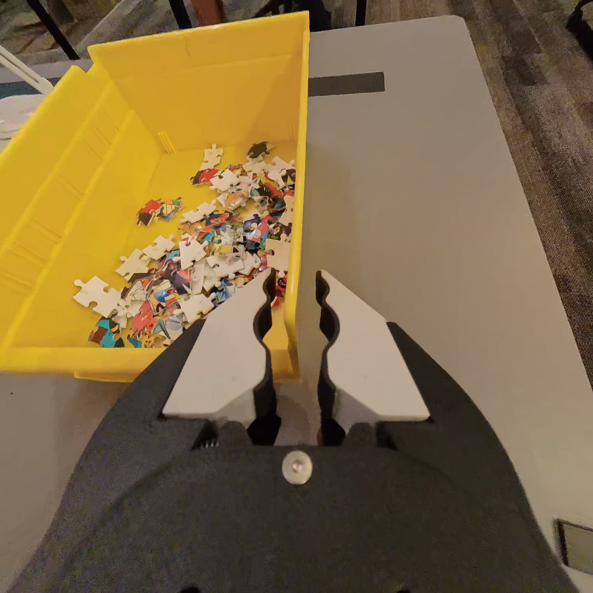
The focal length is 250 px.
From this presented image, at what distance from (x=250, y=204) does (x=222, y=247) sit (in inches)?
2.39

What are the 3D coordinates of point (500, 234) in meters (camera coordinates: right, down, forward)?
(0.175, -0.053, 0.213)

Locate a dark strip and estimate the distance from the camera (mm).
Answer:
[346, 84], 340 mm

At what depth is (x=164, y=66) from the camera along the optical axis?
0.792 feet

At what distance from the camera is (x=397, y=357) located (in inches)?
3.12

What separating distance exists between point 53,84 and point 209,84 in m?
0.457

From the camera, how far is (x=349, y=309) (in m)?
0.101

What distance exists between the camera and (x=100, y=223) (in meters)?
0.230

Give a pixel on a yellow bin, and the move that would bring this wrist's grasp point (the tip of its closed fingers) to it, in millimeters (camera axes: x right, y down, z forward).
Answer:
[199, 83], offset (-99, -201, 100)

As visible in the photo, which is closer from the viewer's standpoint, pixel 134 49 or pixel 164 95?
pixel 134 49

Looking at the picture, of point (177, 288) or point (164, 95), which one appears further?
point (164, 95)

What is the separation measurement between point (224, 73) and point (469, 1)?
282.8 cm

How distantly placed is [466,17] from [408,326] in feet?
8.917

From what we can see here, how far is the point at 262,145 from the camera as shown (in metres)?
0.296

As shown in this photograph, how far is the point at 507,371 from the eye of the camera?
0.553 feet

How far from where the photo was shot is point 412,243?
8.68 inches

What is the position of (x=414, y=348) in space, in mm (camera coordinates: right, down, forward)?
(39, 17, 82)

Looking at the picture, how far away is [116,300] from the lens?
0.216 m

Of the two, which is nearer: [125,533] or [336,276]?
[125,533]

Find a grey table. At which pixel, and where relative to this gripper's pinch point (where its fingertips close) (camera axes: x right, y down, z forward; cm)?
(417, 224), offset (11.0, -5.1, 7.6)
